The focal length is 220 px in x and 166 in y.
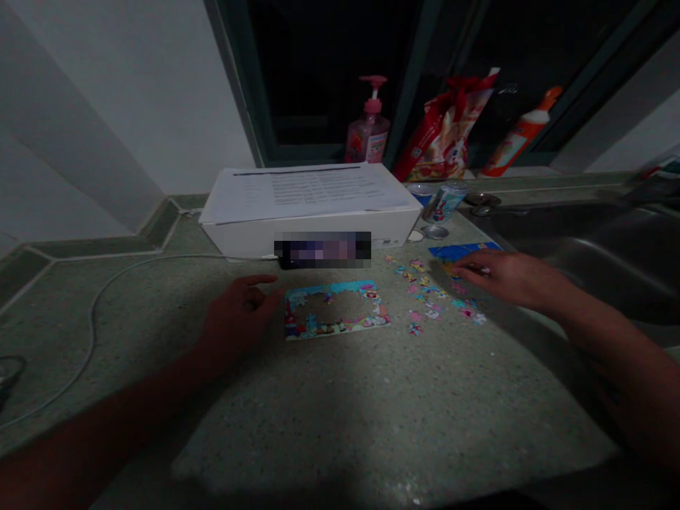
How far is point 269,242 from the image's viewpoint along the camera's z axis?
37.2cm

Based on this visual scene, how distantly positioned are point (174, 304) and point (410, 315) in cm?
36.8

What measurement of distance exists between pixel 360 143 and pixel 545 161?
0.727 m

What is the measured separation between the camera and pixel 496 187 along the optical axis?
0.673 metres

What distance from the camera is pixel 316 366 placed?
28.0cm

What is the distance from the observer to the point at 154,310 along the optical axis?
33.3 cm

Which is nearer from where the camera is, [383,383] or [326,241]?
[383,383]

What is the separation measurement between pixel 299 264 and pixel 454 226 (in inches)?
14.67

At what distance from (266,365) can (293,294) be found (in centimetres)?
12.8

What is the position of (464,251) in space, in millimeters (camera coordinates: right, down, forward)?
(253, -10, 451)

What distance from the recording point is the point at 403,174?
58.3cm

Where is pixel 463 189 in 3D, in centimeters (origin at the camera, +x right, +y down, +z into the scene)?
(24.8, -17.3, 44.3)

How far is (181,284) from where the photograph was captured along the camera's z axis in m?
0.372

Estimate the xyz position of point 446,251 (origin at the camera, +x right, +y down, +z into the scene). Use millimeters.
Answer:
(216, -11, 449)

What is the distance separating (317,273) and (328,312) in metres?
0.095

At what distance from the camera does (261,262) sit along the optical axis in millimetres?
410

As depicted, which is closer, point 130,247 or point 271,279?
point 271,279

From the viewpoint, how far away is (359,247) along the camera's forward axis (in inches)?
15.23

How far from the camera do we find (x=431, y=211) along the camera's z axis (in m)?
0.511

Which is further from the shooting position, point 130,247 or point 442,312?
point 130,247

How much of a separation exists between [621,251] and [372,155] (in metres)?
0.770

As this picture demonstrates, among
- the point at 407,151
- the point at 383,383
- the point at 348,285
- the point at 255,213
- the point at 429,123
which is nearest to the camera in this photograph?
the point at 383,383

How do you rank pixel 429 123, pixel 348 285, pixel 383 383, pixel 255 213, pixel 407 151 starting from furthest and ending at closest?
pixel 407 151, pixel 429 123, pixel 348 285, pixel 255 213, pixel 383 383
